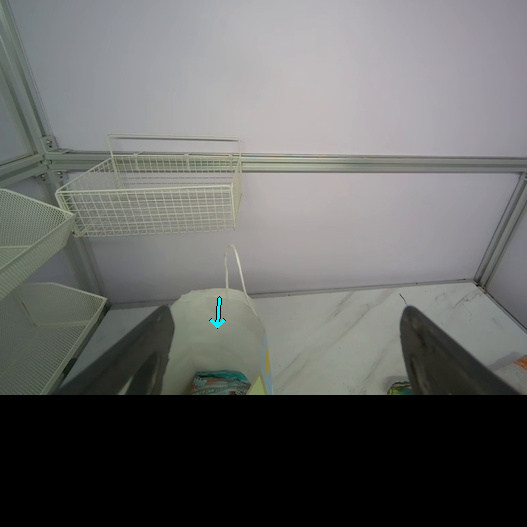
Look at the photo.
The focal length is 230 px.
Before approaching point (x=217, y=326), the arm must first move 110 mm to the left and 251 mm down.
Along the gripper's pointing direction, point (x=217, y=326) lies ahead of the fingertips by 169 mm.
